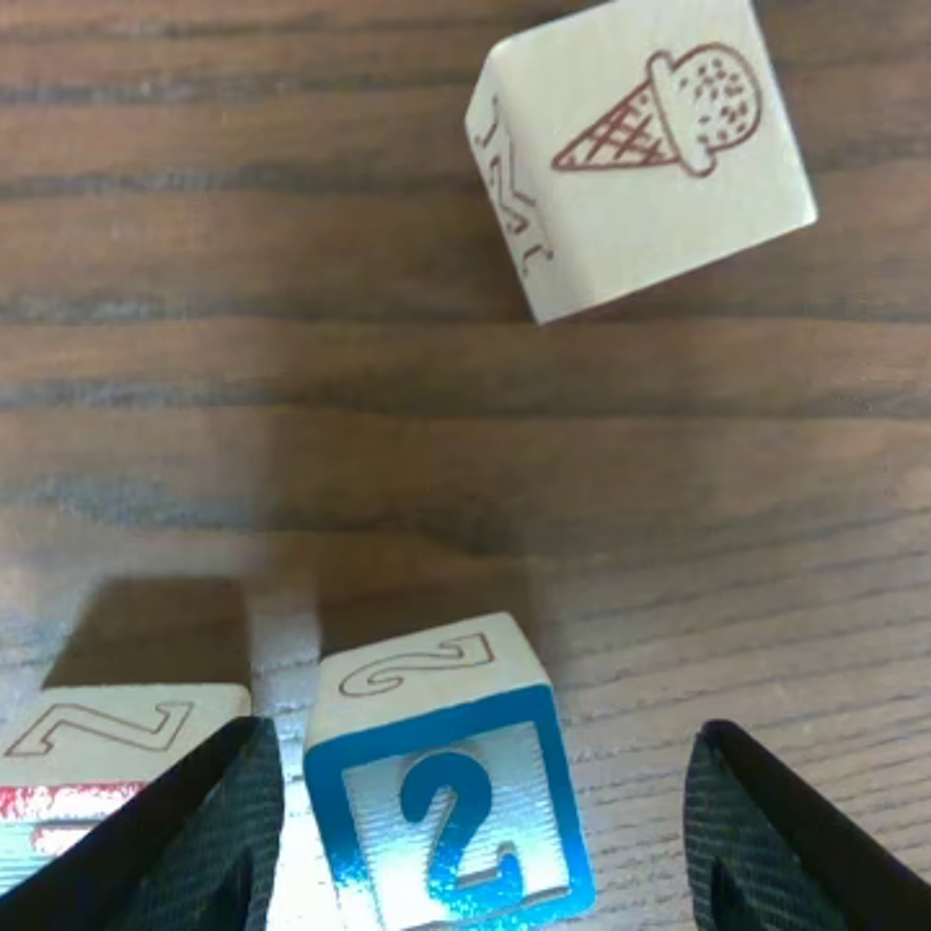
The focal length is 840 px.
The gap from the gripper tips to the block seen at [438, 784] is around 0.4 centimetres.
